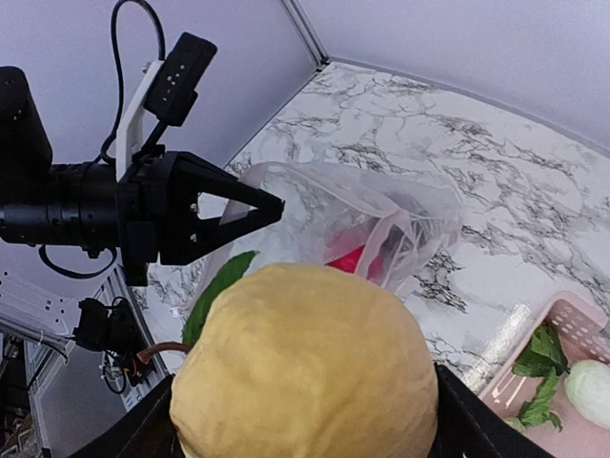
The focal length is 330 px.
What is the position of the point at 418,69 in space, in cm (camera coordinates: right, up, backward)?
(24.1, 31.0, -57.0)

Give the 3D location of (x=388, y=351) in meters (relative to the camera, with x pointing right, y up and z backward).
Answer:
(0.021, -0.028, -0.069)

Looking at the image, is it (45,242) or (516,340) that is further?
(516,340)

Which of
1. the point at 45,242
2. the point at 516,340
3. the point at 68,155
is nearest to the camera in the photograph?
the point at 45,242

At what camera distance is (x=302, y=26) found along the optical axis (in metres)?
0.693

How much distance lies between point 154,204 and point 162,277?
1.678 feet

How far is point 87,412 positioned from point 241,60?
860mm

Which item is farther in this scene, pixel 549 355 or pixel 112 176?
pixel 549 355

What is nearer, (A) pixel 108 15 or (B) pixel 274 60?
(A) pixel 108 15

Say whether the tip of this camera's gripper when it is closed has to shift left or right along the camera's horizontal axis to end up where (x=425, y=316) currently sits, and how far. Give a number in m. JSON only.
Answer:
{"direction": "right", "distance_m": 0.154}

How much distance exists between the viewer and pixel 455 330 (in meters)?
0.342

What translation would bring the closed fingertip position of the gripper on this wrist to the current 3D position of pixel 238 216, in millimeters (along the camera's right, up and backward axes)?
(-41, 59, -132)

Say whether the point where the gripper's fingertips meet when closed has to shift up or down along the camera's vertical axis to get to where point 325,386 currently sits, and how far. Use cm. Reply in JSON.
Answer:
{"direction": "up", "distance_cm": 2.0}

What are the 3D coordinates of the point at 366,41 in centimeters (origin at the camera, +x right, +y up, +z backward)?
(14.7, 39.1, -61.2)

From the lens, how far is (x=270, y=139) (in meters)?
0.673

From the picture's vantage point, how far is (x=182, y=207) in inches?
7.59

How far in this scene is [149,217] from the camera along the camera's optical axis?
0.166 meters

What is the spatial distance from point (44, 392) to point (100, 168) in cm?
89.9

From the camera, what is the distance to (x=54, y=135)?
497 mm

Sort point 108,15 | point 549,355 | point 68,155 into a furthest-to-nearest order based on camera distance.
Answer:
1. point 68,155
2. point 108,15
3. point 549,355

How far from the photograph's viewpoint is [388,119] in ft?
1.798

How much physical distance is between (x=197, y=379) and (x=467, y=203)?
0.432 meters

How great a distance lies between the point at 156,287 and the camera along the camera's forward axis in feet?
2.016

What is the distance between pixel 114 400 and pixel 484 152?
0.792 metres

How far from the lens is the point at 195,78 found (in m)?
0.167

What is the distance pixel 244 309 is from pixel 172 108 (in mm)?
141

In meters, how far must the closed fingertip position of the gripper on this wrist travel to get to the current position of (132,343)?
0.586
